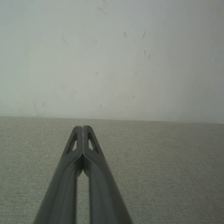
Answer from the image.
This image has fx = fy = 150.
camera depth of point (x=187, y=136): 45.4 cm
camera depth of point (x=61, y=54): 51.1 cm
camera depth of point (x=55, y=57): 51.2 cm
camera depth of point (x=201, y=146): 41.2 cm
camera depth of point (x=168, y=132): 46.0 cm
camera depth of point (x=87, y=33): 49.7 cm
